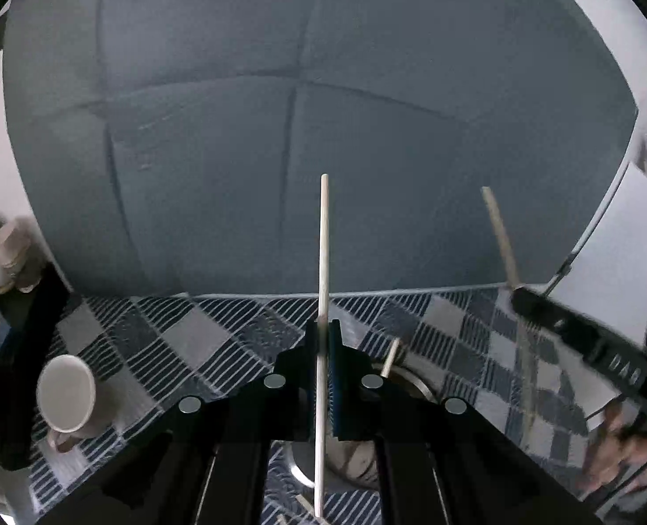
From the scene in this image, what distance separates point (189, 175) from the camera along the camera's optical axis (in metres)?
0.256

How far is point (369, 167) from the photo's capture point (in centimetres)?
28.8

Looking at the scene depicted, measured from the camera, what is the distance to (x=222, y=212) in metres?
0.298

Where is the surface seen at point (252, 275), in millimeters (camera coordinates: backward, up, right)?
(-386, -19, -103)

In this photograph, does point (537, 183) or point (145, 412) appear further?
point (537, 183)

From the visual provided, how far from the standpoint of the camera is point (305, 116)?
236mm

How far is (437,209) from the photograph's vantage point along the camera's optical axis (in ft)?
1.153

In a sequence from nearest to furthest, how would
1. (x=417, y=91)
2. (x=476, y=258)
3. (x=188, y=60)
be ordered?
1. (x=188, y=60)
2. (x=417, y=91)
3. (x=476, y=258)

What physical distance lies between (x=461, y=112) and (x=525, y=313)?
0.771 ft

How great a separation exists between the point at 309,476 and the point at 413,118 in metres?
0.412

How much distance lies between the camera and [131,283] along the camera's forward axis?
0.346 meters

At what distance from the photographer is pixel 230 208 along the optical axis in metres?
0.297

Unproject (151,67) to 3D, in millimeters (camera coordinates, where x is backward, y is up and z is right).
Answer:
(-163, 180, -158)

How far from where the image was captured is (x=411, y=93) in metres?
0.230

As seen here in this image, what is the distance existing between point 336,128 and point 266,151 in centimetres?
7.4

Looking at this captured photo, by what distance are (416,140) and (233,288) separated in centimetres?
32.6

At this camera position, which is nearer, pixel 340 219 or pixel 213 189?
pixel 213 189

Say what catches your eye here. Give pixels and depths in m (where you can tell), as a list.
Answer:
- white mug (67, 400)
- blue checked tablecloth (197, 340): 0.344 m
- pale chopstick (324, 256)
- round metal holder (414, 382): 0.199 m
